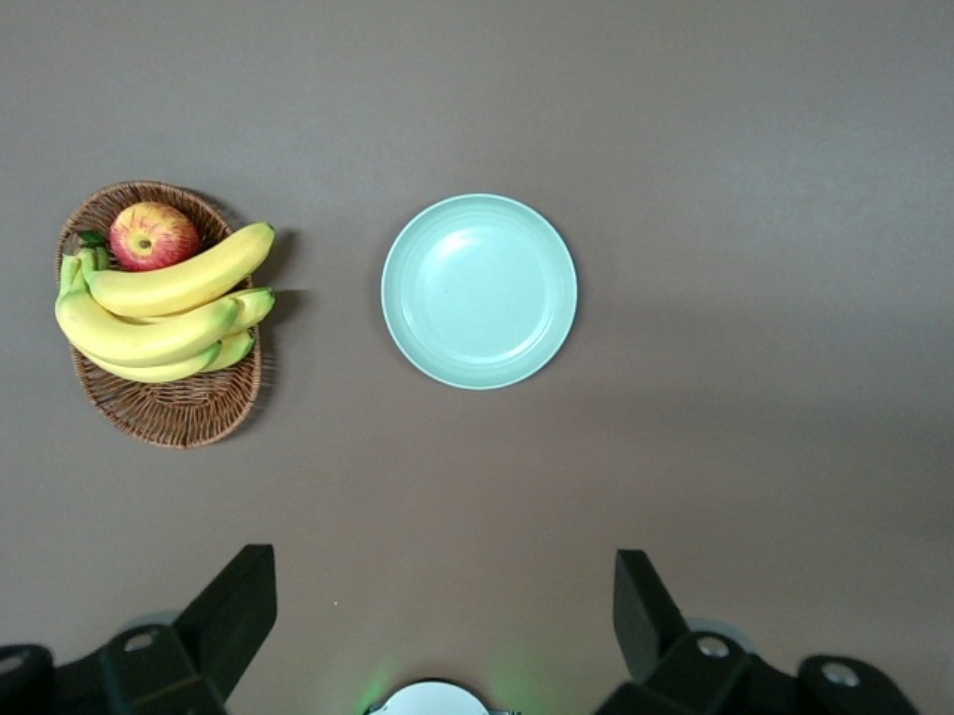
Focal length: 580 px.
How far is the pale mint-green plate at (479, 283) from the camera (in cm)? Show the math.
Physical span ≈ 19.9 cm
Edges: (479, 194), (479, 389)
Apparent span = 389 − 194 = 195 px
Depth = focal length × physical span / apparent span = 580 × 19.9 / 195 = 59.2 cm
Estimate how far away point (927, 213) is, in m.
0.577
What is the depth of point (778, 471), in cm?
64.3
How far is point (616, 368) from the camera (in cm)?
62.3
